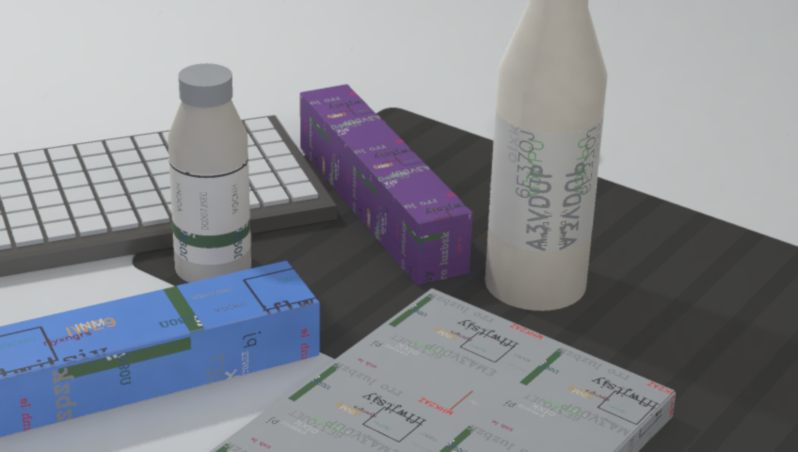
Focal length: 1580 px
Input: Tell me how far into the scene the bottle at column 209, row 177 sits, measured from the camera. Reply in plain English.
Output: 89 cm.
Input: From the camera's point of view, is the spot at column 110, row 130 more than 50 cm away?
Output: Yes
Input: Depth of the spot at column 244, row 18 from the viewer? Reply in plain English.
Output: The camera is 127 cm from the spot at column 244, row 18.
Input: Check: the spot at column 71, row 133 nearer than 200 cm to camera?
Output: Yes
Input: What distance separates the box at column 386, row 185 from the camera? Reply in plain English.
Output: The box at column 386, row 185 sits about 94 cm away.
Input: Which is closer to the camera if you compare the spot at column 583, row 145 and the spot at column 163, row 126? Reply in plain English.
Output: The spot at column 583, row 145 is closest.
